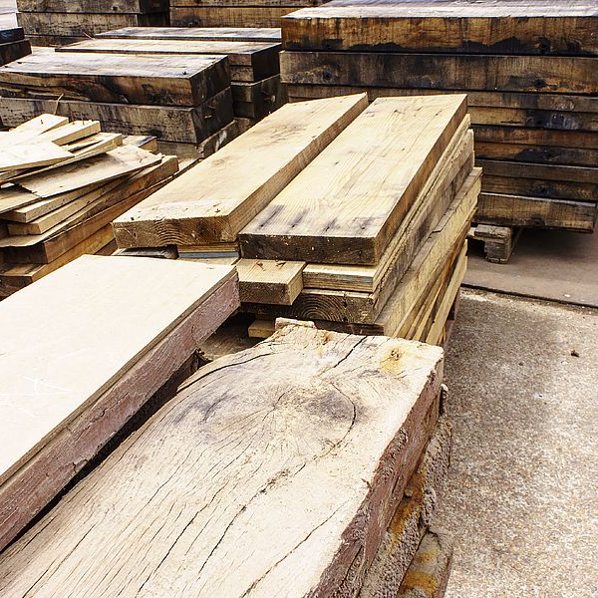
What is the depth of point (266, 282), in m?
2.37
